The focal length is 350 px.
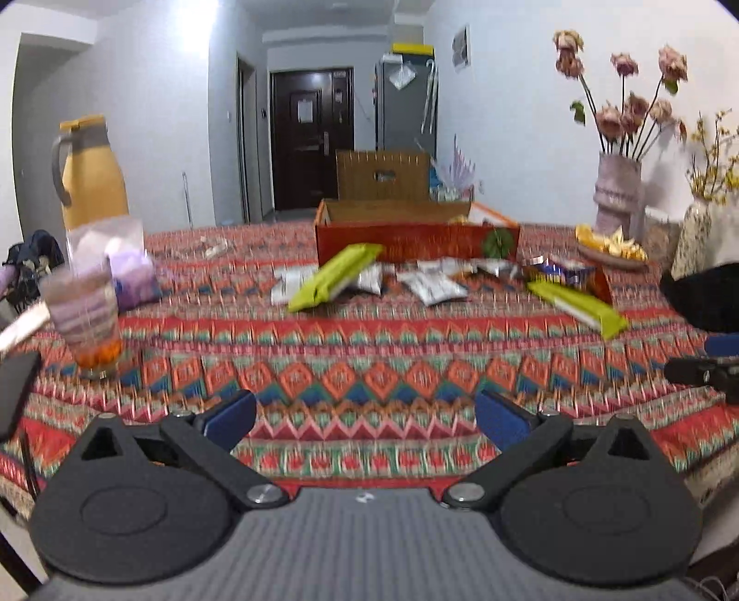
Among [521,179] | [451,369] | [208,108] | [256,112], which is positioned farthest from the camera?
[256,112]

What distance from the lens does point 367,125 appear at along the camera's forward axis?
173.22 inches

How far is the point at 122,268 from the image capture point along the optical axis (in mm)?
382

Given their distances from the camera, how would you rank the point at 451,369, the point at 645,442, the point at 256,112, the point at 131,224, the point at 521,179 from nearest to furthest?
the point at 645,442, the point at 451,369, the point at 131,224, the point at 521,179, the point at 256,112

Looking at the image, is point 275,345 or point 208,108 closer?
point 275,345

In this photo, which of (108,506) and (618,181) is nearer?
(108,506)

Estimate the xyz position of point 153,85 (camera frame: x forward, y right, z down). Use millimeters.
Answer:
(2101, -1859, -1925)

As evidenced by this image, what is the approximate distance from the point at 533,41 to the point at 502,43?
13.77 inches

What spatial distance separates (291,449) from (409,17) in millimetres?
4242

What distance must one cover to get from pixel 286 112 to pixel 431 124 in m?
2.422

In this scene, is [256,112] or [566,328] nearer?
[566,328]

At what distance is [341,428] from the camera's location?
23.5cm

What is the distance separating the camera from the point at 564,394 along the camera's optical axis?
255 millimetres

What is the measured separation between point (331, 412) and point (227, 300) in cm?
25.0

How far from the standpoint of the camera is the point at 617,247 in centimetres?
55.4

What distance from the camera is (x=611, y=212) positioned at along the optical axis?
70.4 centimetres

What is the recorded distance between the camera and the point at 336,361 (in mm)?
308

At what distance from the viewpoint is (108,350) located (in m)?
0.274

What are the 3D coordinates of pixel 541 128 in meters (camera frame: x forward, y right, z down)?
(1.215, 0.756, -0.775)

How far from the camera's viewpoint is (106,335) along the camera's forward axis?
0.891ft

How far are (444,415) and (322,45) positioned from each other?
519.1 cm

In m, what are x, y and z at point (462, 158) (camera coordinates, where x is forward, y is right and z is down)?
(2.318, 0.699, -1.097)

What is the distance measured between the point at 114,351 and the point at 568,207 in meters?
1.395
